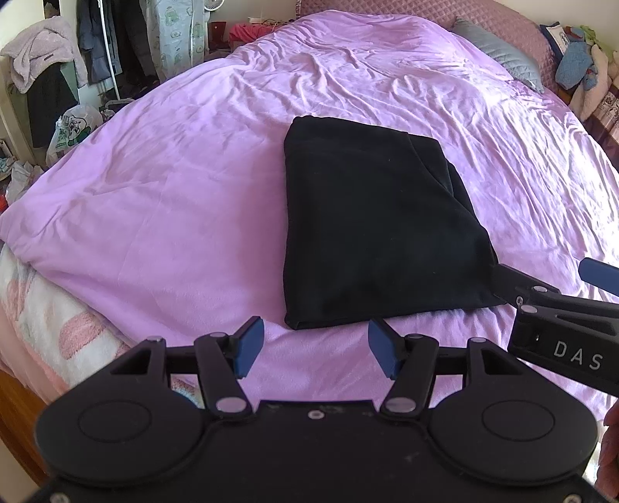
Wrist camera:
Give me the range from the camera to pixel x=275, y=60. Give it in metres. 0.723 m
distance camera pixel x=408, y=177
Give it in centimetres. 37.0 cm
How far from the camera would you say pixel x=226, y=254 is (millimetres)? 284 mm
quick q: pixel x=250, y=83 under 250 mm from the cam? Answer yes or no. no
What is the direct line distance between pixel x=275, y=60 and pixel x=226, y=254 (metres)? 0.739 m
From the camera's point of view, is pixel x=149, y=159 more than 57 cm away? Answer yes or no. no
